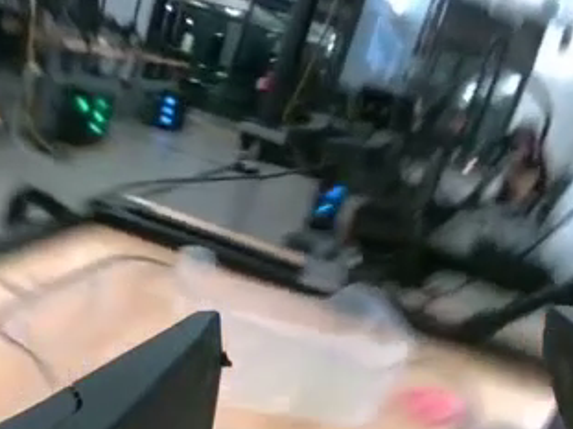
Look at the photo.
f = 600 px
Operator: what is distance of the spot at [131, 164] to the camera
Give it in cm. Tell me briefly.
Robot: That's 507 cm.
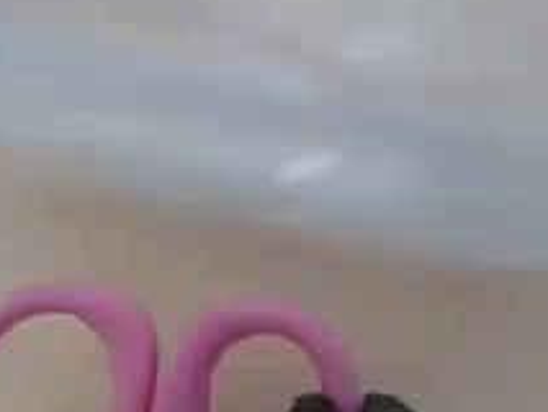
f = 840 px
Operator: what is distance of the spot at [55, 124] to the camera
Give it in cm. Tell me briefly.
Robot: That's 17 cm.
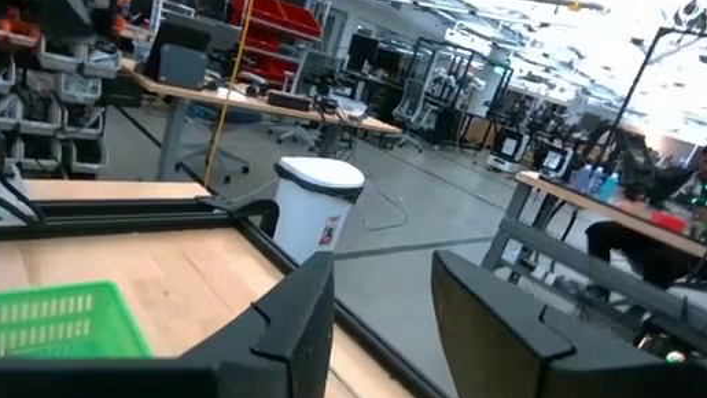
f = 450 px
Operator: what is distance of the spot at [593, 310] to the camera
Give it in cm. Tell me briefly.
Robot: That's 251 cm.
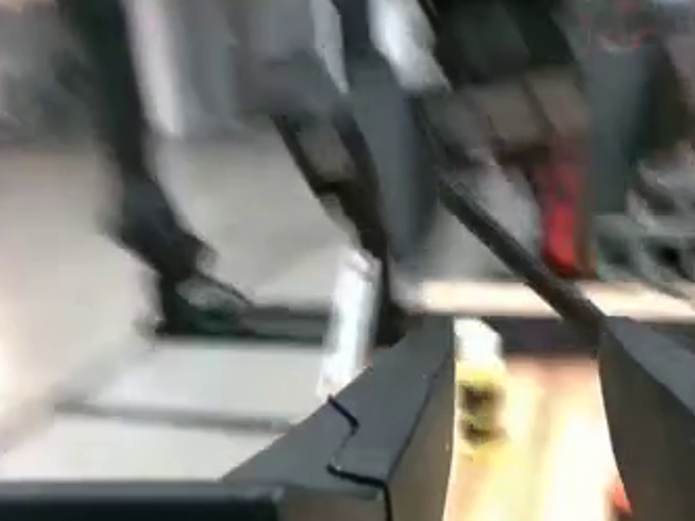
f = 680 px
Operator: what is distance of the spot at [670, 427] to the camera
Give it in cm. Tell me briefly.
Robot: That's 7 cm.
